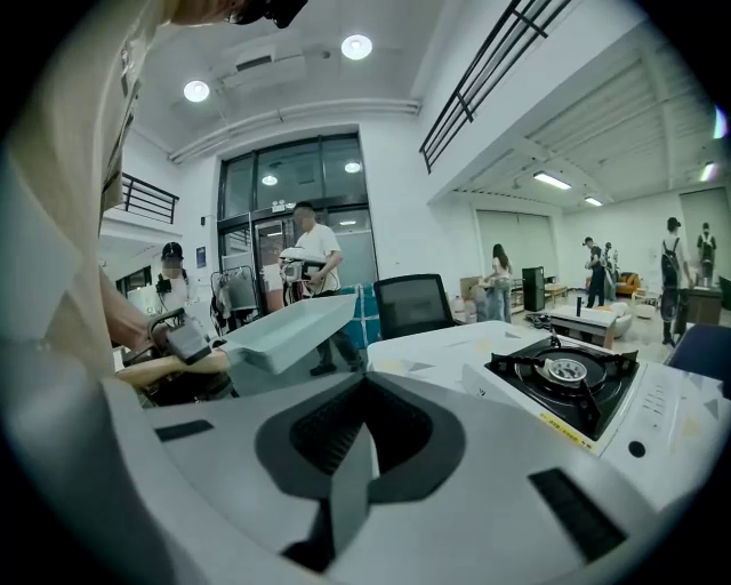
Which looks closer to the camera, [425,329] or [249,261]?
[425,329]

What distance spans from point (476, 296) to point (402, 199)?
2.475 m

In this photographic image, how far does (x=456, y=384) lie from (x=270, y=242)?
152.07 inches

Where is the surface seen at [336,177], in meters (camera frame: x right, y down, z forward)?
(-0.644, -2.412, 3.411)

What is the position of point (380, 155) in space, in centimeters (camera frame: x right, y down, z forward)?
(32.4, -278.4, 314.6)

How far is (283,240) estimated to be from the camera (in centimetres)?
330.7

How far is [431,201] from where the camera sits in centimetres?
316.2

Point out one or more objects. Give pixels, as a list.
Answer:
- pan [286, 333]
- stove [565, 384]

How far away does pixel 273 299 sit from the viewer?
3.337m

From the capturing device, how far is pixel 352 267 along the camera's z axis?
3.551 m

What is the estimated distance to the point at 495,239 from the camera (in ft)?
11.432

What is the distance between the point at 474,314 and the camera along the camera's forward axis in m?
3.103

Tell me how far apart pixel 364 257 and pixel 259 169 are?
331.9 cm

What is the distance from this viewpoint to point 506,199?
3389 mm

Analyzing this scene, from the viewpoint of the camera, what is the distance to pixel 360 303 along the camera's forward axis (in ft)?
7.485

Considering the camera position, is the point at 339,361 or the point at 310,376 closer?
the point at 310,376

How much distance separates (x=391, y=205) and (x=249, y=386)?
146.04 inches

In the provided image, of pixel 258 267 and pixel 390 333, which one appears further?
pixel 258 267
